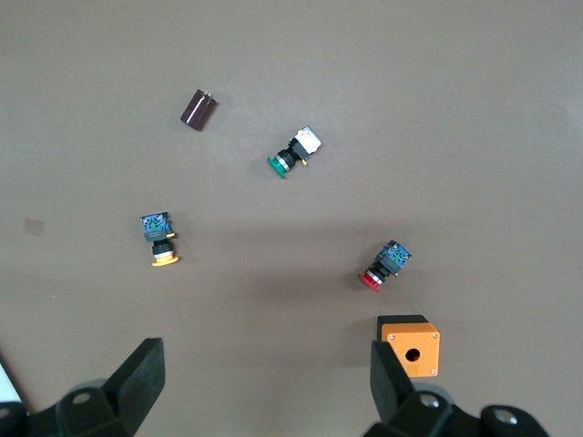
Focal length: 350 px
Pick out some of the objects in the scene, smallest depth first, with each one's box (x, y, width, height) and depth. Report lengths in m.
dark brown cylindrical capacitor: [180, 89, 37, 42]; 0.500 m
orange control box: [377, 315, 63, 62]; 0.512 m

